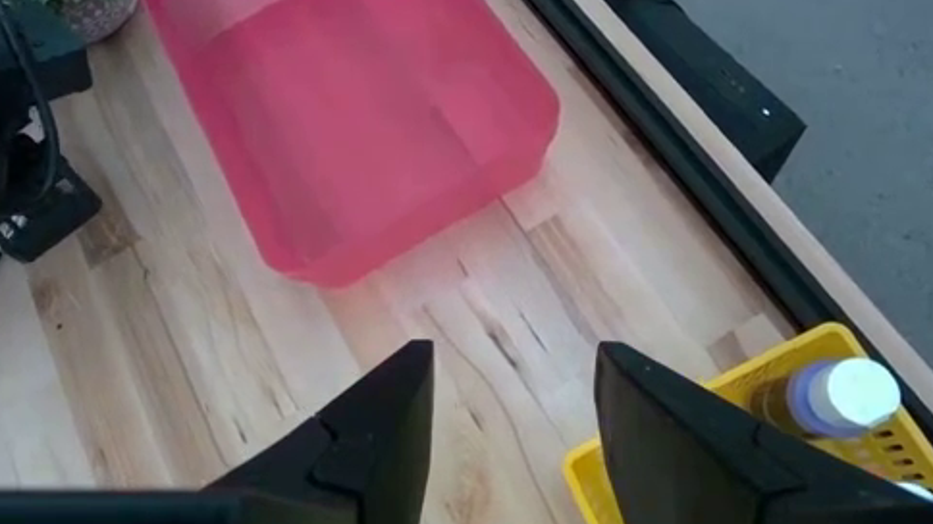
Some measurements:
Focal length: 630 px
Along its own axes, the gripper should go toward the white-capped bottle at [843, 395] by 14.4 cm to the right and 8.3 cm down.
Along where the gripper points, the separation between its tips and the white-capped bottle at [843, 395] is 12.1 cm.
